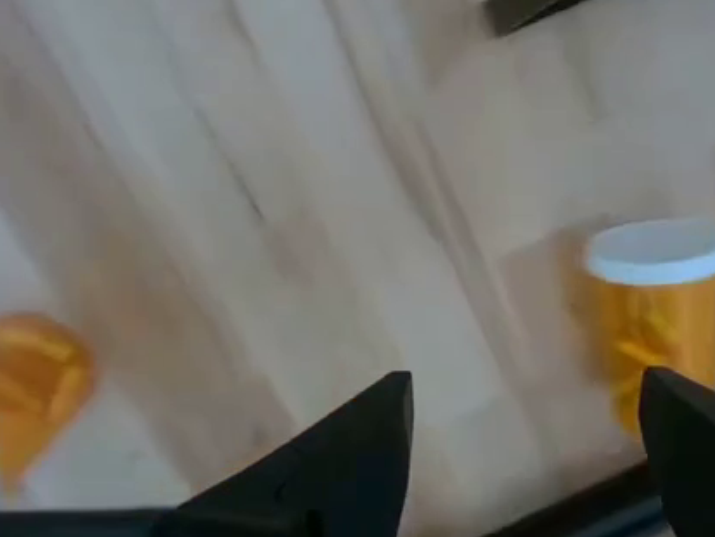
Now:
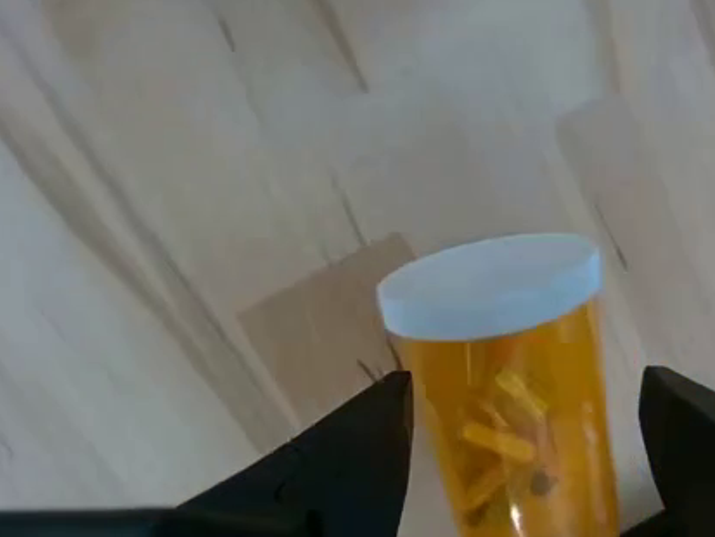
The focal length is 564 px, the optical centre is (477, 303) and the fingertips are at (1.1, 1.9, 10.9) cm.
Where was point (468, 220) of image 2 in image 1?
[647, 206]
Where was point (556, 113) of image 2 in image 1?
[710, 141]
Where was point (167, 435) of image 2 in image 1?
[436, 330]
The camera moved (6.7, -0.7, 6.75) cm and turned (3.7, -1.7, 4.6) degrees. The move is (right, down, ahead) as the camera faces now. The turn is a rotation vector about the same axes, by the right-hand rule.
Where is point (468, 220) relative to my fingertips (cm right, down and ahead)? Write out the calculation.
Same point in image 1: (647, 206)
Lens distortion: small
Without the rotation = (647, 206) rotated by (-3.7, 1.7, -4.6) degrees = (657, 228)
Disparity in x = 657 − 468 = 189 px
Pixels from centre = 657 − 477 = 180 px
Depth = (focal length × move right − pixels from centre × move ahead) / disparity = (564 × 6.7 − 180 × 6.75) / 189 = (3778.8 − 1215) / 189 = 2563.8 / 189 = 13.6 cm
Right of the camera = (x − centre x) × depth / focal length = (468 − 477) × 13.6 / 564 = -0.2 cm
Down from the camera = (y − centre y) × depth / focal length = (220 − 303) × 13.6 / 564 = -2.0 cm
Offset = (right, down, depth) − fingertips = (-0.2, -2.0, 13.6) − (1.1, 1.9, 10.9) = (-1.3, -3.9, 2.7) cm
Would the fingertips close on that exact spot? no
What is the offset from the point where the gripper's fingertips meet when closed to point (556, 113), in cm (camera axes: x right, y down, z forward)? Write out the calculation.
Same point in image 1: (710, 141)
Lens distortion: small
Without the rotation = (710, 141) rotated by (-3.7, 1.7, -4.6) degrees = (713, 159)
Disparity in x = 713 − 556 = 157 px
Pixels from centre = 713 − 477 = 236 px
Depth = (focal length × move right − pixels from centre × move ahead) / disparity = (564 × 6.7 − 236 × 6.75) / 157 = (3778.8 − 1593) / 157 = 2185.8 / 157 = 13.9 cm
Right of the camera = (x − centre x) × depth / focal length = (556 − 477) × 13.9 / 564 = 1.9 cm
Down from the camera = (y − centre y) × depth / focal length = (113 − 303) × 13.9 / 564 = -4.7 cm
Offset = (right, down, depth) − fingertips = (1.9, -4.7, 13.9) − (1.1, 1.9, 10.9) = (0.8, -6.6, 3.0) cm
Would the fingertips close on that exact spot? no
